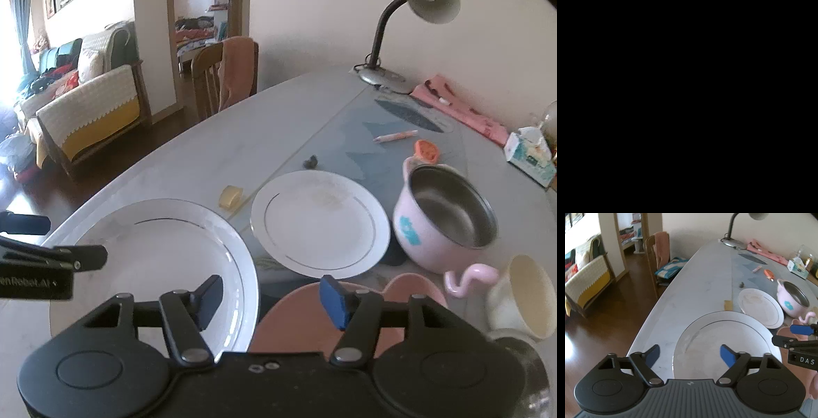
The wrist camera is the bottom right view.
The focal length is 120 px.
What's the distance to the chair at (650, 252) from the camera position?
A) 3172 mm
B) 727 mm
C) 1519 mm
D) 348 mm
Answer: B)
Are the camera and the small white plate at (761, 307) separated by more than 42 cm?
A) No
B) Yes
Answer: A)
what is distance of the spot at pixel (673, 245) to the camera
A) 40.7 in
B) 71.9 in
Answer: A)
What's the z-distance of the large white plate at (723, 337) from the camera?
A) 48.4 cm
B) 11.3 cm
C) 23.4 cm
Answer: C)
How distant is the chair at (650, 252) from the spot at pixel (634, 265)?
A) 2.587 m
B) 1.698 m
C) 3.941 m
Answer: B)
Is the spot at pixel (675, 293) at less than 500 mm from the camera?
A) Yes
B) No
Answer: A)
